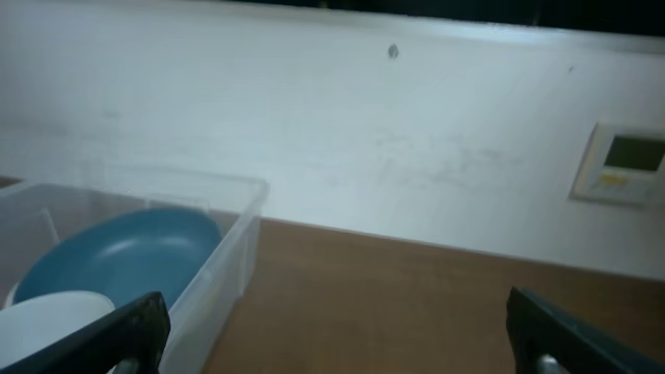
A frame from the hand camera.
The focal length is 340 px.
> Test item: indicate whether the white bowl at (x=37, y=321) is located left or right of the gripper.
Left, as far as I can tell.
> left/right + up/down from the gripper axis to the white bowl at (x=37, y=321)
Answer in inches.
Move 7.8 inches left and 4.2 inches down.
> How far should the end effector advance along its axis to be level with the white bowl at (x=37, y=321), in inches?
Still 3.7 inches.
